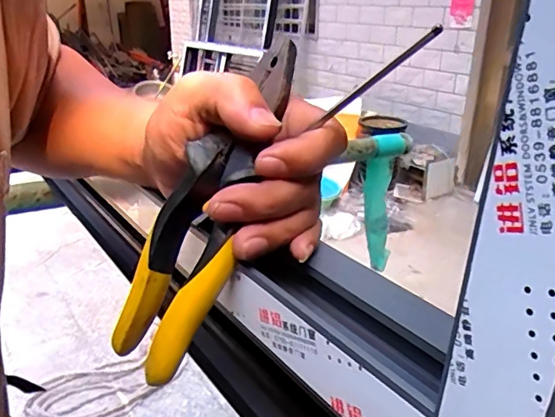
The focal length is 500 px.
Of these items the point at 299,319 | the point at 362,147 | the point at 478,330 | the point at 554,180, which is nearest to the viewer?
the point at 554,180

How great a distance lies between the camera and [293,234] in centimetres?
27.5

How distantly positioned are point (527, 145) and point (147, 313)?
0.220 metres

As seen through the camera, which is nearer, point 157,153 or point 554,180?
point 554,180

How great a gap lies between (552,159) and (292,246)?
16.3 centimetres

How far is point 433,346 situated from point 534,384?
0.261 feet

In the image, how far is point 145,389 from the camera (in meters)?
1.941

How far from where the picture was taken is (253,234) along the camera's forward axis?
0.852ft

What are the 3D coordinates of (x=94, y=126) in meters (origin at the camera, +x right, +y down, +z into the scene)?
(-0.142, -0.064, 0.384)

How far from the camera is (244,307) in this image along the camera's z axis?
10.89 inches

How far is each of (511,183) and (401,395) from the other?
9.4cm

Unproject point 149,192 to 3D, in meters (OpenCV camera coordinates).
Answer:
(-0.096, -0.012, 0.373)

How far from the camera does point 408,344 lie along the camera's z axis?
0.752 feet

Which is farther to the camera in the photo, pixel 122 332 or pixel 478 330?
pixel 122 332

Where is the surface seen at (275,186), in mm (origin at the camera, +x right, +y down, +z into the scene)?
(-1, -11, 258)

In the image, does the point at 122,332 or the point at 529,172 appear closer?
the point at 529,172

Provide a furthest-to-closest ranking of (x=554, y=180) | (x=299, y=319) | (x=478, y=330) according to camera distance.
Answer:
(x=299, y=319)
(x=478, y=330)
(x=554, y=180)

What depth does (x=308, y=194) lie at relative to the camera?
0.885ft

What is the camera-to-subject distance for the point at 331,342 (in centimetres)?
21.7

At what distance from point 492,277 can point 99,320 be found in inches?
96.88

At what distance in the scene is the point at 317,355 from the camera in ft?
0.744

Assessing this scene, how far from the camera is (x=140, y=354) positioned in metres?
2.213

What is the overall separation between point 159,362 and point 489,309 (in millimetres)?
177
